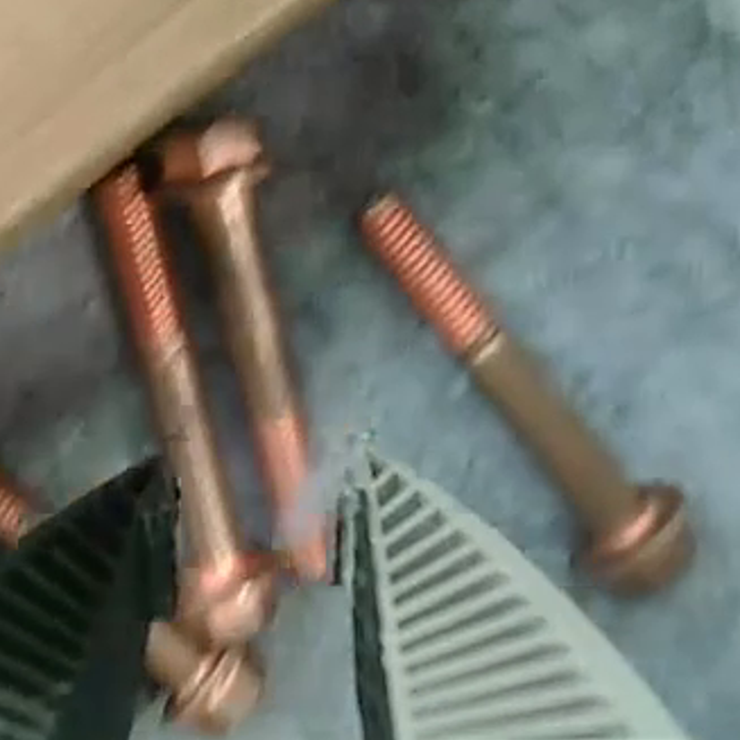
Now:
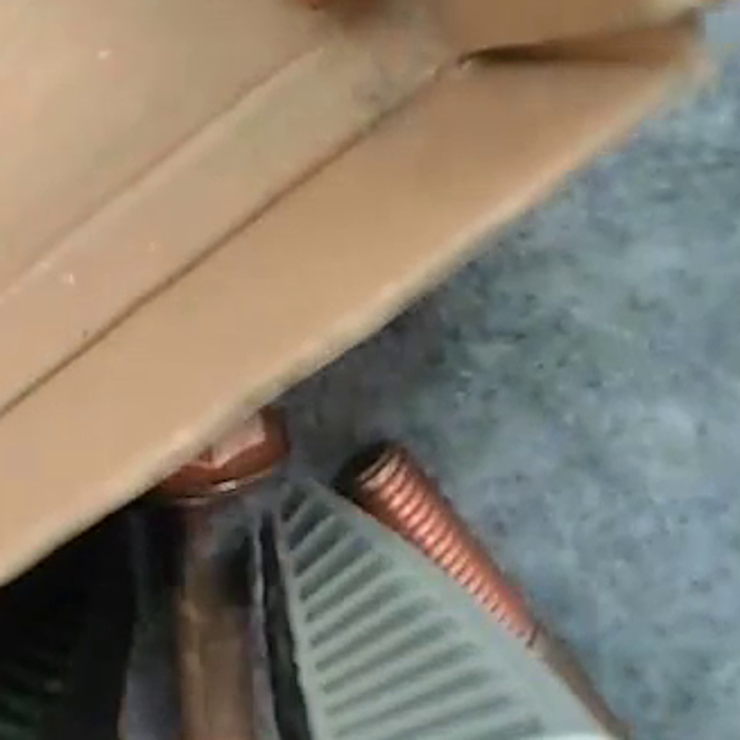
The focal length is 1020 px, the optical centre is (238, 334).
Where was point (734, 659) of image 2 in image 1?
[660, 370]
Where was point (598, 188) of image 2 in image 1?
out of view
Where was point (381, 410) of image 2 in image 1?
[393, 157]
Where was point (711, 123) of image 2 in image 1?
out of view
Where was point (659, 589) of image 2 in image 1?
[603, 309]
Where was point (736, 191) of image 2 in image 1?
out of view
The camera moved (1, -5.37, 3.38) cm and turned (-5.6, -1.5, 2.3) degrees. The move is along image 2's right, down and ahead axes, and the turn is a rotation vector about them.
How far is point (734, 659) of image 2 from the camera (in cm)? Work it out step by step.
Same point in image 1: (660, 370)
Lens distortion: small
Without the rotation = (660, 370) rotated by (5.6, 1.5, -2.3) degrees = (692, 252)
Disparity in y = 252 - 659 = -407 px
Pixels from centre = 252 - 334 = -82 px
Depth = (focal length * move down - pixels from centre * move ahead) / disparity = (1020 * (-5.37) - (-82) * 3.38) / (-407) = (-5477.4 - (-277.16)) / (-407) = -5200.24 / (-407) = 12.8 cm
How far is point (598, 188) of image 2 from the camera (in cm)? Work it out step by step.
Same point in image 1: out of view, so can't triangulate
Estimated depth ~ 11.4 cm
